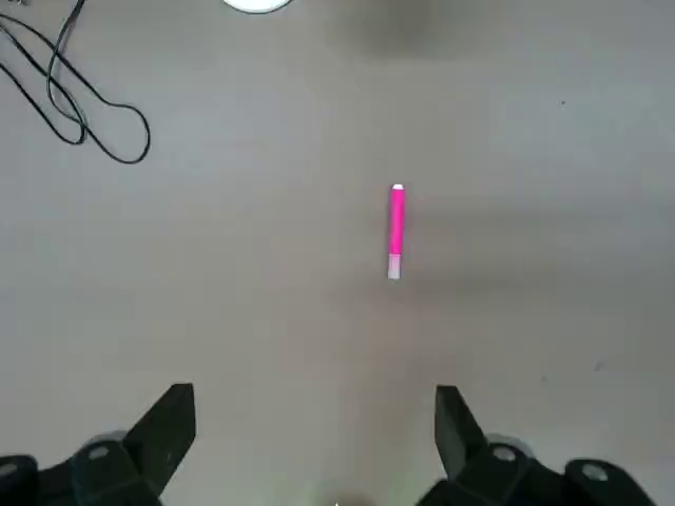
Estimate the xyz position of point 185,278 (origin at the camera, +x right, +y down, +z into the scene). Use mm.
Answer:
(-225, 29, 595)

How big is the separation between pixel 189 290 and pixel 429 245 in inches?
13.98

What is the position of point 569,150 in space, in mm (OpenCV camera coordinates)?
(316, -150, 559)

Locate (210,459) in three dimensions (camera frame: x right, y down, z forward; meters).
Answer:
(-0.209, 0.325, 0.658)

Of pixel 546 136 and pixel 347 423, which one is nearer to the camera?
pixel 546 136

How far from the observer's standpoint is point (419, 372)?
62.7 cm

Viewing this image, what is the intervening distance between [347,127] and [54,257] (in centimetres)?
46.1

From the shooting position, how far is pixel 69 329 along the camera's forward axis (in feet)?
2.005

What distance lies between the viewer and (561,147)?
55.8 cm

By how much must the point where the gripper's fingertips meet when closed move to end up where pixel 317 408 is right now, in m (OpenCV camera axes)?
(-0.025, 0.184, 0.483)

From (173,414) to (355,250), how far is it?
1.552 ft

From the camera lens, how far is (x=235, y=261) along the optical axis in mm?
590

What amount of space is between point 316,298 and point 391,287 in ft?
0.363

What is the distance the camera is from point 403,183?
1.861ft

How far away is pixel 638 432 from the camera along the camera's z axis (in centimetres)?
65.1

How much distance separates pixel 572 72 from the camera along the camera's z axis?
1.764 feet

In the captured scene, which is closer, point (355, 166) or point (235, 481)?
point (355, 166)

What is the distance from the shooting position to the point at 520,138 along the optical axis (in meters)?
0.555

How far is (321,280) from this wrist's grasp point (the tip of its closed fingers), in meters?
0.441

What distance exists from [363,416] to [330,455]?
0.288 feet

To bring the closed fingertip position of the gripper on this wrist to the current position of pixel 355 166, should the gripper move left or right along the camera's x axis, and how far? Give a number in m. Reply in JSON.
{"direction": "right", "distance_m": 0.031}

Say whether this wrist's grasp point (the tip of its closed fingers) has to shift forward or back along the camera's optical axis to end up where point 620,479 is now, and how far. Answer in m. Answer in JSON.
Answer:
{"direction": "back", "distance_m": 0.069}

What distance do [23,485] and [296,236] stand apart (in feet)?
1.637

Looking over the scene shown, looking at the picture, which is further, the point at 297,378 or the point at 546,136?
the point at 297,378

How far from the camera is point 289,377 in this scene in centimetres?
62.8
